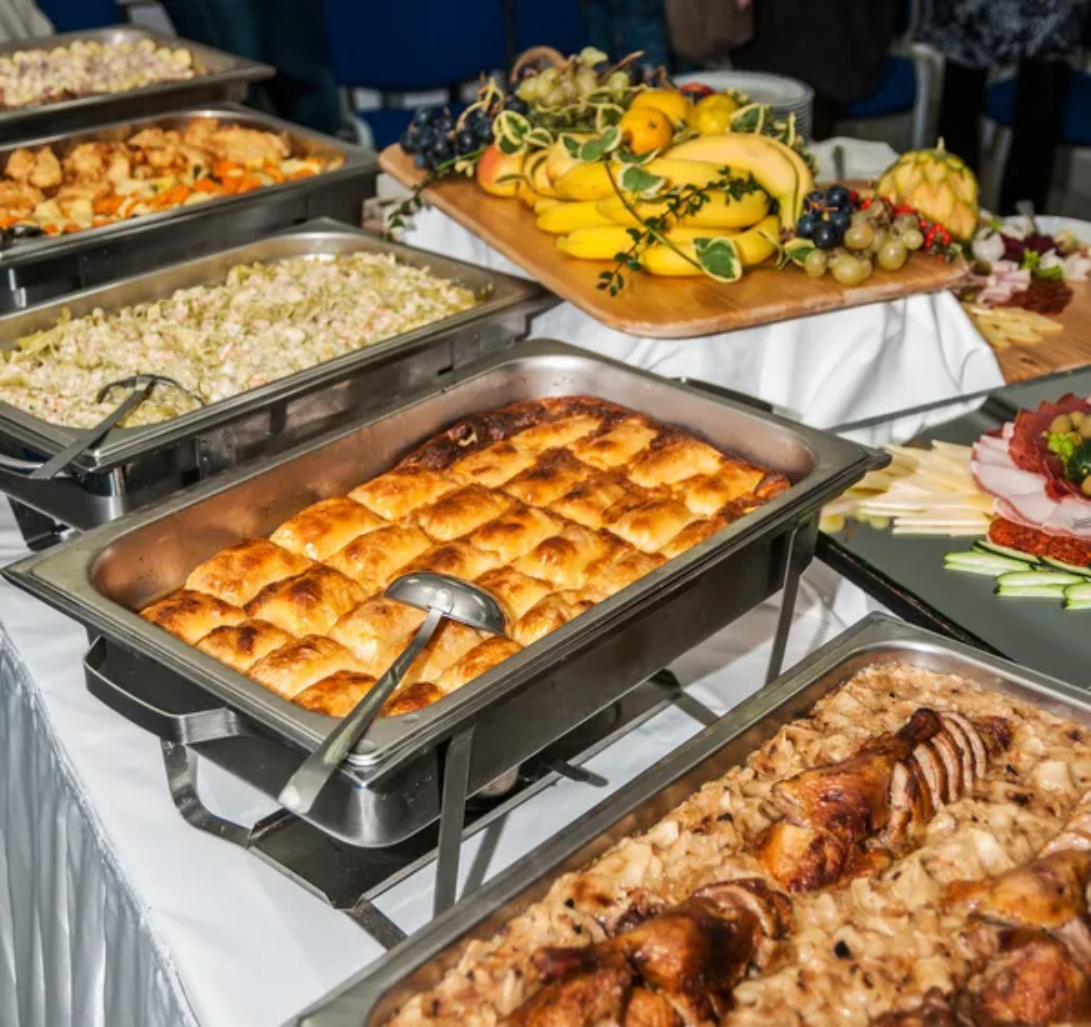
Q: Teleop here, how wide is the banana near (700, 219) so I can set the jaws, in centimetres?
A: About 3.5 centimetres.
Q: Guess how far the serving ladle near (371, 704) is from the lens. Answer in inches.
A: The depth is 54.8 inches.
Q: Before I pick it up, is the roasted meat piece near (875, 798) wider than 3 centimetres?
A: yes
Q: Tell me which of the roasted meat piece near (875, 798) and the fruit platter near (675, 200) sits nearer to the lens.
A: The roasted meat piece, I think.
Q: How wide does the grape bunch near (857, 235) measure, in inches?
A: I'd estimate 3.5 inches.
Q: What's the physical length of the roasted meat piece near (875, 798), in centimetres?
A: Approximately 18.9 centimetres.
